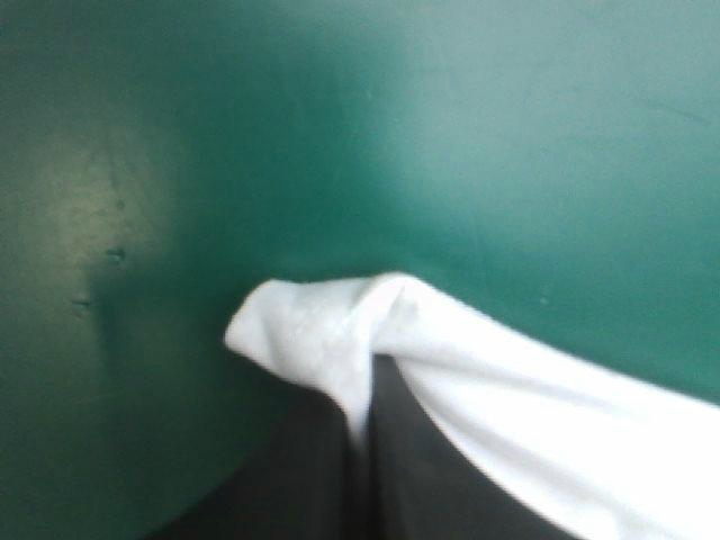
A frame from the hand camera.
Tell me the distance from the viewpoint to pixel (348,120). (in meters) 0.105 m
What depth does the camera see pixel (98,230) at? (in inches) 4.3 in
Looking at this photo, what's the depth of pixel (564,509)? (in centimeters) 12.8 cm
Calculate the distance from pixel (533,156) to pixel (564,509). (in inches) 3.2 in
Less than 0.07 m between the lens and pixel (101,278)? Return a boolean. false
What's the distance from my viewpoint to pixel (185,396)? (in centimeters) 12.2 cm
